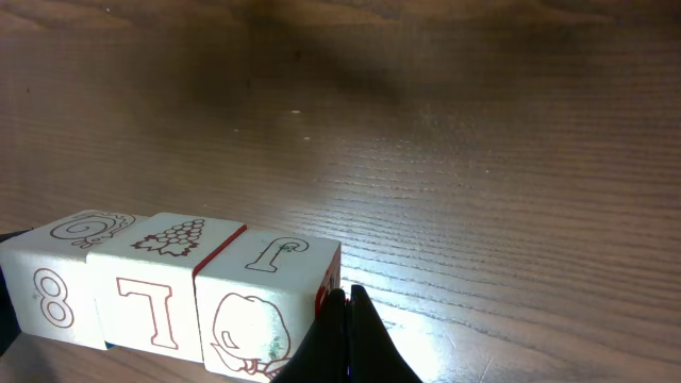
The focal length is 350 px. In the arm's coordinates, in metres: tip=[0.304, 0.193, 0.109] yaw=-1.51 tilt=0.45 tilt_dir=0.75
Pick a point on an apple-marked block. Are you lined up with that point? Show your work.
Apple-marked block: pixel (266, 282)
Going straight down, the gripper lands at: (396, 232)
Error right in the picture ≈ -0.012 m
Error up in the picture ≈ 0.015 m, ignoring height (the point only appears below the landing spot because of the viewpoint)
Picture right, in the arm's axes = (cos(yaw), sin(yaw)) = (cos(-1.51), sin(-1.51)) = (0.061, -0.998)
Picture up, in the arm's axes = (-sin(yaw), cos(yaw)) = (0.998, 0.061)
Move = error right × picture right + error up × picture up = -0.012 × (0.061, -0.998) + 0.015 × (0.998, 0.061) = (0.014, 0.013) m
Target = tip + move = (0.304, 0.193) + (0.014, 0.013) = (0.318, 0.206) m
Distance to move = √(0.014² + 0.013²) = 0.019 m
Lined up (within 0.02 m)? 0.019 < 0.02, so yes
